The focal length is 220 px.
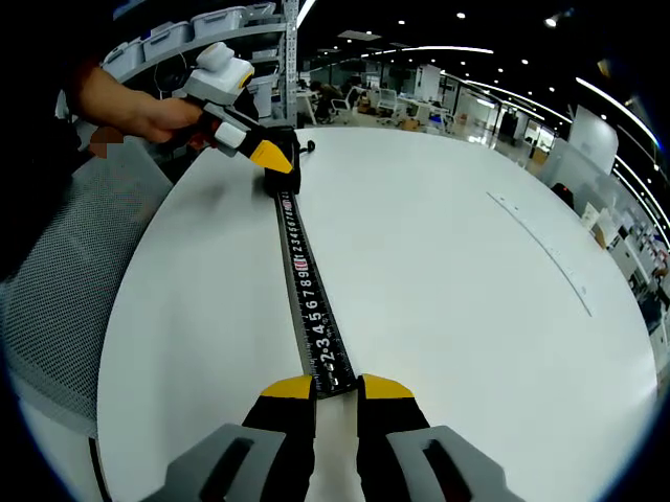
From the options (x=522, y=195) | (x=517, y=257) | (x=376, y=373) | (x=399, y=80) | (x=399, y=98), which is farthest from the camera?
(x=399, y=80)

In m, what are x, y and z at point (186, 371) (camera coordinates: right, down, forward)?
(-0.106, 0.073, 0.115)

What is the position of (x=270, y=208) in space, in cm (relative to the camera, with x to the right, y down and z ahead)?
(-8.0, -6.9, 24.8)

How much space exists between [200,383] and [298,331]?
8.1 cm

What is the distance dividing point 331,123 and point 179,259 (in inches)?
156.42

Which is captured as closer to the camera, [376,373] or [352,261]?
[376,373]

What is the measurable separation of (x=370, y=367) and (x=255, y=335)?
8.0 centimetres

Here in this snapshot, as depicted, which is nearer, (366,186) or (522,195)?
(366,186)

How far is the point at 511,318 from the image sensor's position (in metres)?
0.159

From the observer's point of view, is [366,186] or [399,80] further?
[399,80]

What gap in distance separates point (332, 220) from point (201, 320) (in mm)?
162

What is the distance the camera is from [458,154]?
0.511m

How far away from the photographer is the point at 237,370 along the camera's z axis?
12.3 centimetres

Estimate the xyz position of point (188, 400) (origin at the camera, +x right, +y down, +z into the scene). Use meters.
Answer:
(-0.099, 0.089, 0.102)

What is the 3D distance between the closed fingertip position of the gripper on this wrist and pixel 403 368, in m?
0.040

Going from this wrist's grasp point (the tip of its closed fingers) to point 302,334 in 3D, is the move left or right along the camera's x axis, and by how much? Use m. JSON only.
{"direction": "left", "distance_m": 0.028}

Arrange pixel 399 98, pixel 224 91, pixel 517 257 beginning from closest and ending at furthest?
pixel 224 91 < pixel 517 257 < pixel 399 98

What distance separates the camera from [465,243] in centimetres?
22.7

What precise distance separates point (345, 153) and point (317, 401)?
0.411m

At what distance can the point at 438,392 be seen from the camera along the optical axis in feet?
0.391

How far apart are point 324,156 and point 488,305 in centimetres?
35.7

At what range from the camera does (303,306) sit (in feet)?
0.486

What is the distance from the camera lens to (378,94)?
11.224ft

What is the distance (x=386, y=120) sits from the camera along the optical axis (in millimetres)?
3611

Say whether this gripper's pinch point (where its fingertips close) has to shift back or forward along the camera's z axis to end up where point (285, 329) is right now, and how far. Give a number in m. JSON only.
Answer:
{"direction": "forward", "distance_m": 0.022}

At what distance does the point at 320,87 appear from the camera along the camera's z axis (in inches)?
113.32

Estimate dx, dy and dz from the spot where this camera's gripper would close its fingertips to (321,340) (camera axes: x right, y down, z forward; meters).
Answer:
(-0.014, -0.017, 0.004)
